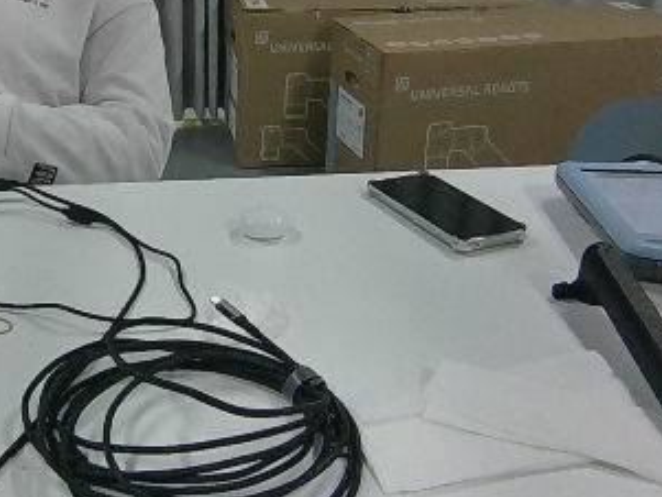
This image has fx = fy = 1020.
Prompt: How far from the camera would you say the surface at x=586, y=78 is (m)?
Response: About 2.743 m from the camera.

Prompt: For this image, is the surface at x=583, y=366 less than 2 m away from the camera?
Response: Yes.

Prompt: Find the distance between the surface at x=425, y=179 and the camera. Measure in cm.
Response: 108.5 cm.

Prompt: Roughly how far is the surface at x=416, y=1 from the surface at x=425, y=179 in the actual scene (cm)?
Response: Looks like 208.2 cm.

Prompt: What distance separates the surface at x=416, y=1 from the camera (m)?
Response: I'd say 3.053 m.

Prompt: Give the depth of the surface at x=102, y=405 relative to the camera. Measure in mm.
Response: The camera is 701 mm from the surface at x=102, y=405.

